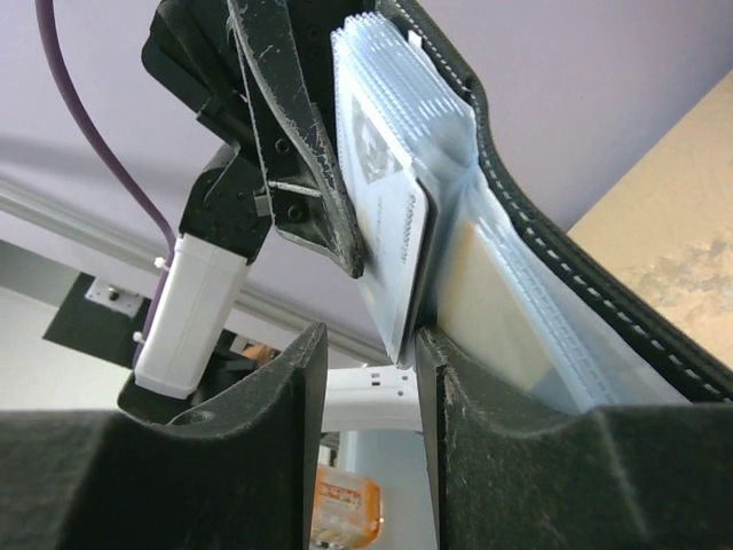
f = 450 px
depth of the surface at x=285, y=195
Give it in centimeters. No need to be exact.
20 cm
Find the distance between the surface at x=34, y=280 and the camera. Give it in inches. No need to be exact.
110 in
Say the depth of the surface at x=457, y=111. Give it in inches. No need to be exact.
4 in
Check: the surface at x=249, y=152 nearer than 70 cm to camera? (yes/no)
yes
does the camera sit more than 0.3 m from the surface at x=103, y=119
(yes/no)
yes
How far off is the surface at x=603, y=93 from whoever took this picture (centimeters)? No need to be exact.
55 cm
